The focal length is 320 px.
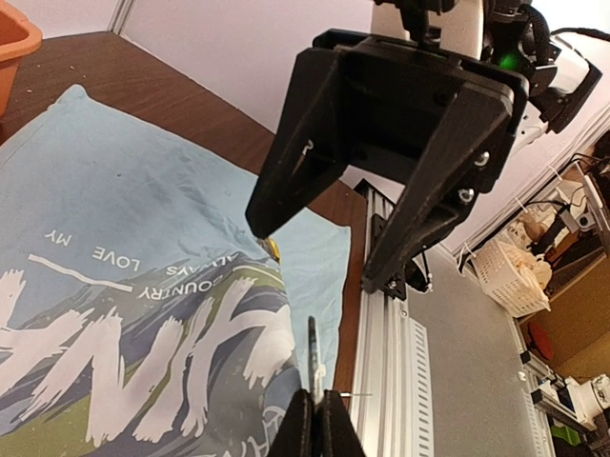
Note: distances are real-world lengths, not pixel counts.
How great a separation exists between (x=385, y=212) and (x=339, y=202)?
136mm

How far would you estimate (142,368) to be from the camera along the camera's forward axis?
0.639 feet

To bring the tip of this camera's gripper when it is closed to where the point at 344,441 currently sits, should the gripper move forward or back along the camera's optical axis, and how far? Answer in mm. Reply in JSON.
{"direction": "back", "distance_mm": 29}

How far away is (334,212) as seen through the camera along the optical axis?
1.734ft

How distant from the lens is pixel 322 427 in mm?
76

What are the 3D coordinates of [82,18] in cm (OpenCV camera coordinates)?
(-48.9, -46.5, 44.4)

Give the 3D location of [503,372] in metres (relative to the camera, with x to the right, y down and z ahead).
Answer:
(0.376, 0.266, 0.518)

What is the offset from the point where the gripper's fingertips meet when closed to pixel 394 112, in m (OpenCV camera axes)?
(0.035, -0.108, 0.039)

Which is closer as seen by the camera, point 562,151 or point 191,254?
point 191,254

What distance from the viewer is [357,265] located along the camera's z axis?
0.464 metres

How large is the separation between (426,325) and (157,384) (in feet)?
1.299

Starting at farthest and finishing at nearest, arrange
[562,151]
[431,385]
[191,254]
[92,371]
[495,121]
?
1. [562,151]
2. [431,385]
3. [191,254]
4. [92,371]
5. [495,121]

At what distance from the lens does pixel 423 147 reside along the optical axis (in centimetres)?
13.6

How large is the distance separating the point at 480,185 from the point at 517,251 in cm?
77.4

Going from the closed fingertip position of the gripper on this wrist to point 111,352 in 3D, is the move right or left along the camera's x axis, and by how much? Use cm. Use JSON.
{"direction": "left", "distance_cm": 14.7}

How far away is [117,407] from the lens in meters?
0.166

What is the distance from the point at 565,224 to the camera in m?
0.652

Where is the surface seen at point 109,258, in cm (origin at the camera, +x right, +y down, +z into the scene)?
(-17.7, 1.8, 23.9)

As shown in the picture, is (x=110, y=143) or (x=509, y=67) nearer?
(x=509, y=67)

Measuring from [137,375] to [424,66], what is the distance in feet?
0.809

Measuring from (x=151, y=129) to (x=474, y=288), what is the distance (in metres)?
0.734

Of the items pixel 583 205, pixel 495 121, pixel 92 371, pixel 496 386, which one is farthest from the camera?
pixel 583 205

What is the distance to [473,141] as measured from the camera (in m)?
0.087

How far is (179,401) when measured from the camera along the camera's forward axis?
0.190m

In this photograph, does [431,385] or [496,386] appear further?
[496,386]

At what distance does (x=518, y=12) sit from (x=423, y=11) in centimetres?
9.5

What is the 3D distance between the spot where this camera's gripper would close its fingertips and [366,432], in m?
0.235
